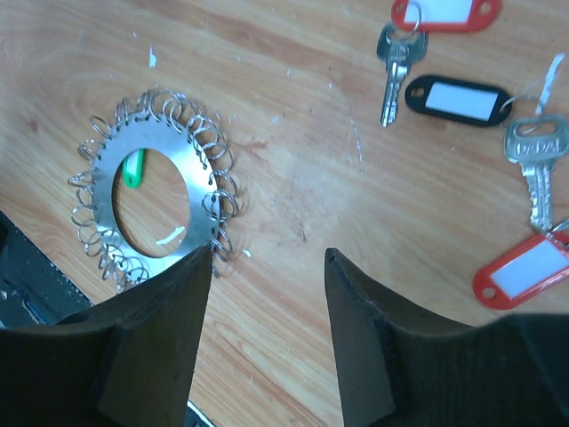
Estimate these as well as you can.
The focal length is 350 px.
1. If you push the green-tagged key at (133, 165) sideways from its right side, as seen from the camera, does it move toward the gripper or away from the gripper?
away from the gripper
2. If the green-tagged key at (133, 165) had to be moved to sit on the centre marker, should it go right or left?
right
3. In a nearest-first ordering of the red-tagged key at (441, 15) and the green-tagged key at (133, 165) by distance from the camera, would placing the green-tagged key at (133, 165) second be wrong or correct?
correct
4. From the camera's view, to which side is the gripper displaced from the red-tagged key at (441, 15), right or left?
left
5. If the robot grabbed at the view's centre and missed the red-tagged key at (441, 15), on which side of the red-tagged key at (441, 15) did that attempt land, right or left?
left
